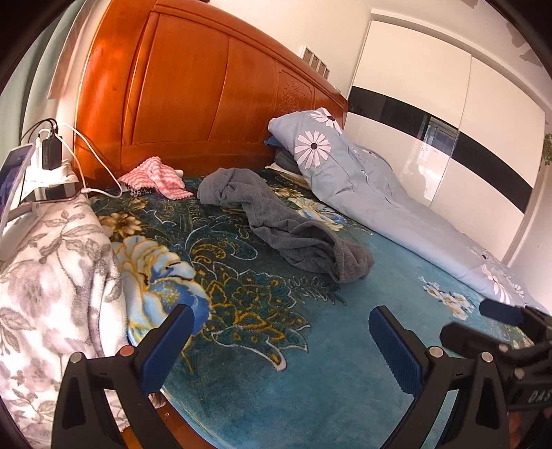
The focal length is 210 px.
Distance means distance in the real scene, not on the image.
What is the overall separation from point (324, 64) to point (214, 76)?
109.0 centimetres

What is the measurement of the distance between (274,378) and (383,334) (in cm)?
14.9

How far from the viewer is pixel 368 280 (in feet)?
1.330

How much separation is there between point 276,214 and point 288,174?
493 mm

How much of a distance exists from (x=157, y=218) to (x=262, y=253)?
21.7 centimetres

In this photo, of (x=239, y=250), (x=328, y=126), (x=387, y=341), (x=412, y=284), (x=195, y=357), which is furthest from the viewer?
(x=328, y=126)

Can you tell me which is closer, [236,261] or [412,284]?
[236,261]

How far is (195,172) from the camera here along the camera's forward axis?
623 millimetres

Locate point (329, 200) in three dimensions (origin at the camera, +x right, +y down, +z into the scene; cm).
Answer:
(17.4, -14.8, 71.2)

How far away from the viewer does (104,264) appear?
0.166 m

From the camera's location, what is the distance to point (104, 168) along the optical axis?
13.78 inches

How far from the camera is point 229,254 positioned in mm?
351

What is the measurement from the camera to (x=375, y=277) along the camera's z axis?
0.426 metres

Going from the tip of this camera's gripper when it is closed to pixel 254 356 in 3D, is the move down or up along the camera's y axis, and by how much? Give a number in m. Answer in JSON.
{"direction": "down", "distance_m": 0.088}

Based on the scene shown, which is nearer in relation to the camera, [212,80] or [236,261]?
[236,261]

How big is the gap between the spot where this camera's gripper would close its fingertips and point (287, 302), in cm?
17.1

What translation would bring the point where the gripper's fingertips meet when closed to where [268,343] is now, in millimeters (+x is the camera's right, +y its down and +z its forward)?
(-12, 80, 96)

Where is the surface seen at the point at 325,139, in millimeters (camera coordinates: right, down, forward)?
(173, -390, 717)

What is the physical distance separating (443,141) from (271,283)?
1968mm

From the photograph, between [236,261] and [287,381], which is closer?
[287,381]

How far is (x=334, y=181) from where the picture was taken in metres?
0.708

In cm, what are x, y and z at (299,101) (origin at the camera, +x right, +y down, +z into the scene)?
(9.6, -68.8, 85.6)

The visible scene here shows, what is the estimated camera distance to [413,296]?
1.323ft

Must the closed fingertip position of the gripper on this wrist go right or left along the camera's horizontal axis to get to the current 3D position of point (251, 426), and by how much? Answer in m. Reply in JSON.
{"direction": "left", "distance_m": 0.025}

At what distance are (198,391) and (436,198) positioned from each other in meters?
2.061

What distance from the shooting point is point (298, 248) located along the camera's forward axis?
0.377 meters

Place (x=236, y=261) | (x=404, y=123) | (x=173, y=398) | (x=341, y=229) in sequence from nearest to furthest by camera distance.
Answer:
(x=173, y=398)
(x=236, y=261)
(x=341, y=229)
(x=404, y=123)
